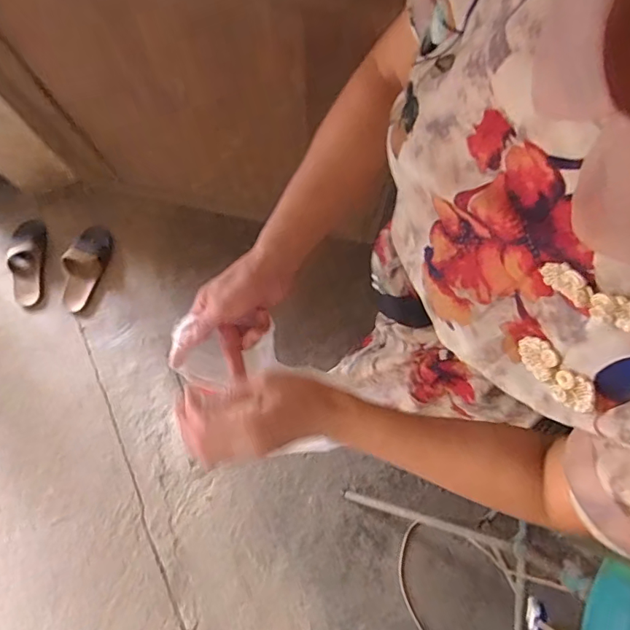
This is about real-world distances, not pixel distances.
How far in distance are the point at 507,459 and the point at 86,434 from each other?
1.200 m

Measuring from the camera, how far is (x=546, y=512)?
15.00 inches

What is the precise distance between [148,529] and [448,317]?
46.81 inches

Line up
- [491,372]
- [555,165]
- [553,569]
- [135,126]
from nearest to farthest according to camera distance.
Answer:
1. [555,165]
2. [491,372]
3. [553,569]
4. [135,126]

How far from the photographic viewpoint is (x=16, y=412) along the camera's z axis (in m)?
1.250

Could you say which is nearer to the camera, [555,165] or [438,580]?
[555,165]

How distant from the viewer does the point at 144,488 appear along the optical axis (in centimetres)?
123.3

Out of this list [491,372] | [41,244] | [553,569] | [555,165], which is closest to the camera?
[555,165]

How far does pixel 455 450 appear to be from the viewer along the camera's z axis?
0.392 meters

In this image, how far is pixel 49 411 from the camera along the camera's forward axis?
126.6cm

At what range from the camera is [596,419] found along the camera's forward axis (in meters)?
0.231

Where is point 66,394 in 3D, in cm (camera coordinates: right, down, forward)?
(-68.1, 21.7, 128.0)

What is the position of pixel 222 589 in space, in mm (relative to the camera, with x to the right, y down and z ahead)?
(-233, 695, 1180)

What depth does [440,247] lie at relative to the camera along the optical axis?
298mm

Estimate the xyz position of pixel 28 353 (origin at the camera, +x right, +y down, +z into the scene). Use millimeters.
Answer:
(-788, 105, 1284)

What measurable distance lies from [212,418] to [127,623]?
1.066 meters

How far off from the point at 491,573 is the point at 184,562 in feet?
2.594

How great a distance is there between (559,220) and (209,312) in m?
0.328

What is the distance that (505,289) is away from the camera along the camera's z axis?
26.0 cm

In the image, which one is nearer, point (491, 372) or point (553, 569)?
point (491, 372)

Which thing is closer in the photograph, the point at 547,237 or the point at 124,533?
the point at 547,237

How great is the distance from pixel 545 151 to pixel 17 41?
103.8 centimetres

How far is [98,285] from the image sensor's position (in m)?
1.365
